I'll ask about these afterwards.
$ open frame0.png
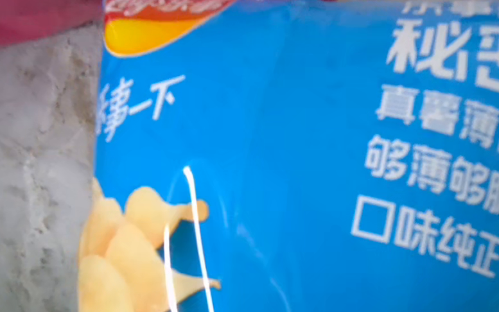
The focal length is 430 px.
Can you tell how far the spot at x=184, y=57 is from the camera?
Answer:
It's about 0.101 metres away.
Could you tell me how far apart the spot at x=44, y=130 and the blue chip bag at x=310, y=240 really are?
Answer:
It's about 0.160 metres.
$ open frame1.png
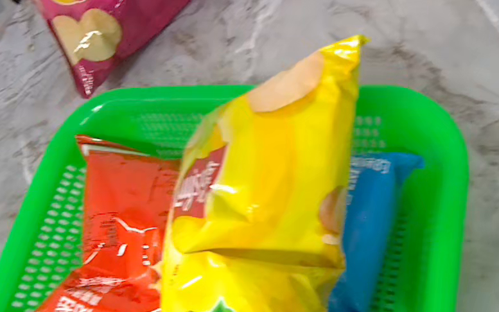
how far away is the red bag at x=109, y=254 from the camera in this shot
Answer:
The red bag at x=109, y=254 sits about 0.371 metres away.
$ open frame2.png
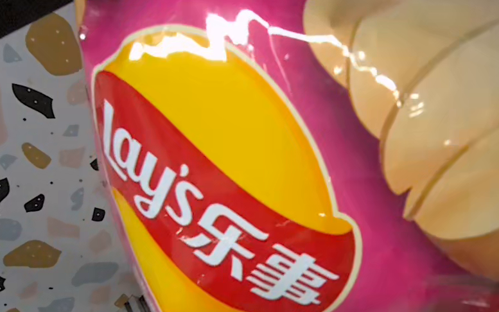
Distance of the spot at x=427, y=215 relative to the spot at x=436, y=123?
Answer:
Somewhere around 0.016 metres.
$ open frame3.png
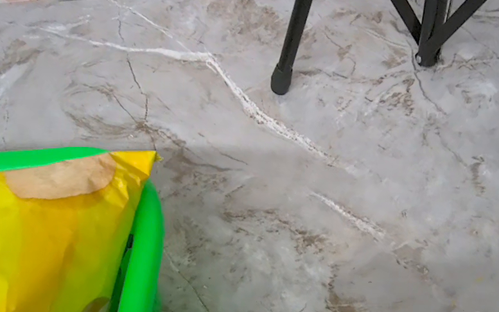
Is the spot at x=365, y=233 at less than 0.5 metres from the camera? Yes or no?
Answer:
yes
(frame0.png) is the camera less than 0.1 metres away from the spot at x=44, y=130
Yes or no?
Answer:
no
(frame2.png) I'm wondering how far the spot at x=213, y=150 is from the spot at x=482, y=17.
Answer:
They're about 0.056 metres apart.
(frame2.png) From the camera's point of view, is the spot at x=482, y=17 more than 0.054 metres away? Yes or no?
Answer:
yes
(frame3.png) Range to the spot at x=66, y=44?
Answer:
Estimated at 0.537 metres.
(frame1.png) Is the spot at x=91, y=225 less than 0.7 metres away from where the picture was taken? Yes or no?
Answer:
yes
